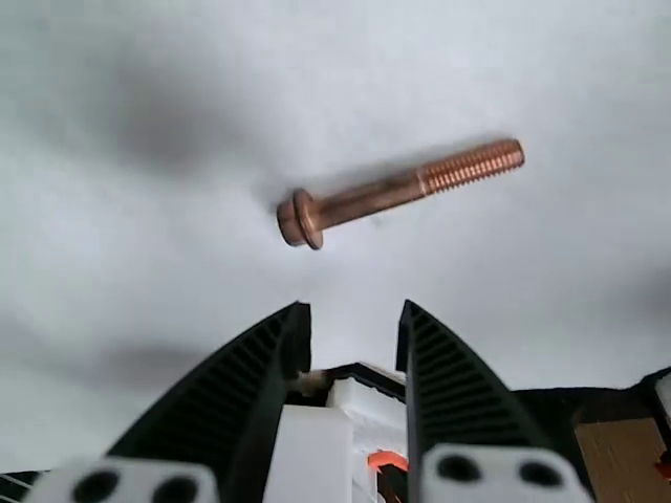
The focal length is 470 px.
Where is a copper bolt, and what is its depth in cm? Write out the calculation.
Location: (398, 191)
Endpoints: (278, 227), (522, 165)
Apparent span = sqrt((522 - 278)**2 + (227 - 165)**2) = 252 px
Actual span ~ 8.3 cm
Depth = focal length * actual span / apparent span = 470 * 8.3 / 252 = 15.5 cm
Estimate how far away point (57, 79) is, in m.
0.139
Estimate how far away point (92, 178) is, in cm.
16.5
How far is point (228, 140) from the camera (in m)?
0.152
